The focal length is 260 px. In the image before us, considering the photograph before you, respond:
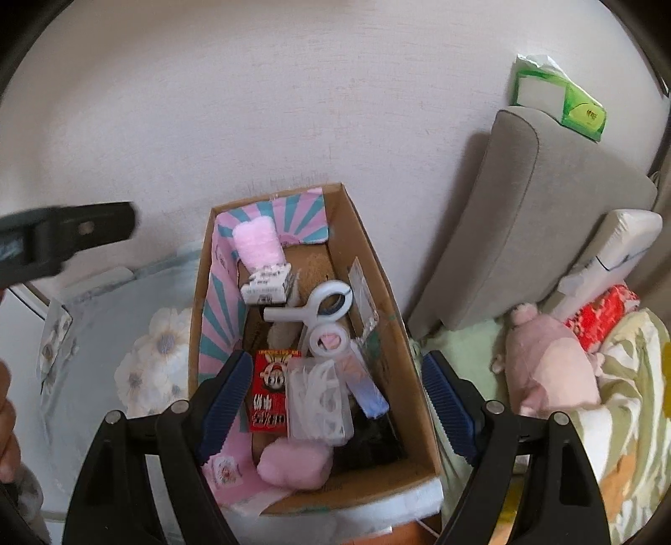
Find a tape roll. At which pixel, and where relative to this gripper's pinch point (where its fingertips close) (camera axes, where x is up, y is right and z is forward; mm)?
(329, 339), offset (-19, -6, 122)

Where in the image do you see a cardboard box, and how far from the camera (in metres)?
(380, 288), 0.210 metres

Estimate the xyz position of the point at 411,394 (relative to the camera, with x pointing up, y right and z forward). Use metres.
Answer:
(-0.080, 0.055, 0.167)

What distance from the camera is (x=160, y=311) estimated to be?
1.032ft

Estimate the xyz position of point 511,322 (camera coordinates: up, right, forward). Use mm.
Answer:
(-91, 404, 488)

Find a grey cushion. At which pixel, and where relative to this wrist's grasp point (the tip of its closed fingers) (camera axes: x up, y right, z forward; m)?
[529, 209], offset (0.130, 0.247, 0.122)

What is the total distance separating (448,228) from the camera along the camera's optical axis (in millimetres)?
430

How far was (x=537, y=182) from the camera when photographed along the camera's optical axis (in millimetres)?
220

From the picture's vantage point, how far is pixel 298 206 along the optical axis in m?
0.29

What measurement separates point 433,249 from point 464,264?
9.4 centimetres

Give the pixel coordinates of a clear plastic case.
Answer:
(320,397)

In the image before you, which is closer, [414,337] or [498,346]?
[498,346]

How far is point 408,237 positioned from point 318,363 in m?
0.29

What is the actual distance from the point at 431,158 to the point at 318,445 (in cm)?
35.3

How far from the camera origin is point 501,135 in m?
0.22

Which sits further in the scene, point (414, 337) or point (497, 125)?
point (414, 337)

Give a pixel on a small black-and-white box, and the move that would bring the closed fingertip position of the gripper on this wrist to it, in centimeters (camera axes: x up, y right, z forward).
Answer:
(266, 284), offset (3.5, -7.3, 13.3)

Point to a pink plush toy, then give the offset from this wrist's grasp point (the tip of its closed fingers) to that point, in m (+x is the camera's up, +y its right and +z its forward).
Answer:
[545, 369], offset (-0.123, 0.386, 0.206)

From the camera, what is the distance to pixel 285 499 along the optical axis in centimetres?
13.6

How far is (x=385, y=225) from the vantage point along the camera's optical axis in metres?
0.39

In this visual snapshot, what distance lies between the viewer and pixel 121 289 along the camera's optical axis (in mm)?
331

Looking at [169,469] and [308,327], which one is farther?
[308,327]

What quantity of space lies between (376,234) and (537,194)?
25.4cm
